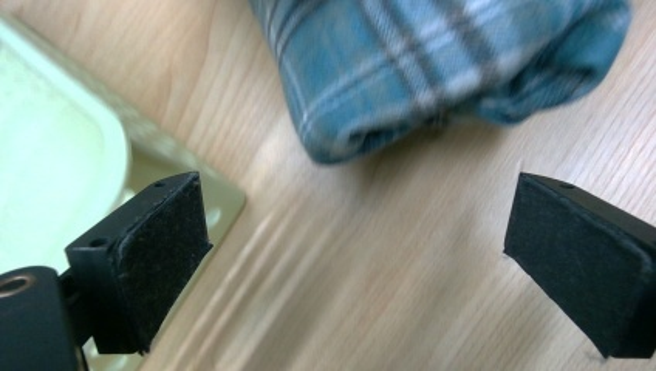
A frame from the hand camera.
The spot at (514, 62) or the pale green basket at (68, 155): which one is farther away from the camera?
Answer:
The pale green basket at (68, 155).
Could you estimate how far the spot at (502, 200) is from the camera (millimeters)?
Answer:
134 millimeters.
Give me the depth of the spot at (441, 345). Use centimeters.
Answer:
13.0 centimeters.
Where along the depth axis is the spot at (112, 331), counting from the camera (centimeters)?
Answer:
6.5 centimeters.
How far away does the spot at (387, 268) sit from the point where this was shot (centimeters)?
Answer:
14.1 centimeters.
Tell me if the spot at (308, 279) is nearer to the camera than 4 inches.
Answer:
No.
